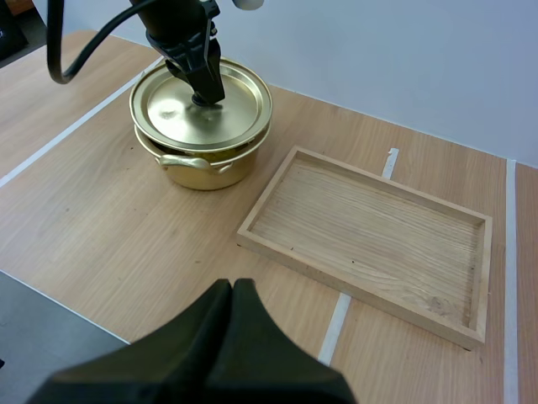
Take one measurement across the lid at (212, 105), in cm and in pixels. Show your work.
Physical span: about 16.4 cm
Edge pixels: (131, 113), (270, 100)
Apparent span = sqrt((270 - 131)^2 + (113 - 100)^2) = 140 px
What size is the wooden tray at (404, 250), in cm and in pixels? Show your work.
Physical span: about 25.9 cm
Edge pixels: (267, 187), (487, 287)
Apparent span = sqrt((487 - 267)^2 + (287 - 187)^2) = 242 px
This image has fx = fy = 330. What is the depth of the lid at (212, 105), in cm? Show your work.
Distance from the camera = focal length * physical span / apparent span = 330 * 16.4 / 140 = 38.7 cm
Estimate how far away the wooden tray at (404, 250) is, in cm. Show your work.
Distance from the camera = focal length * physical span / apparent span = 330 * 25.9 / 242 = 35.3 cm
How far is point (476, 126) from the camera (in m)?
0.47
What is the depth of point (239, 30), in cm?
52.4
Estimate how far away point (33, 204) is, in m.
0.40
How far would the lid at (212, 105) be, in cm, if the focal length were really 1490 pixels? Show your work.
Distance from the camera = focal length * physical span / apparent span = 1490 * 16.4 / 140 = 174.5 cm
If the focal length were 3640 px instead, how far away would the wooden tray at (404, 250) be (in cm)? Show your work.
Distance from the camera = focal length * physical span / apparent span = 3640 * 25.9 / 242 = 389.6 cm
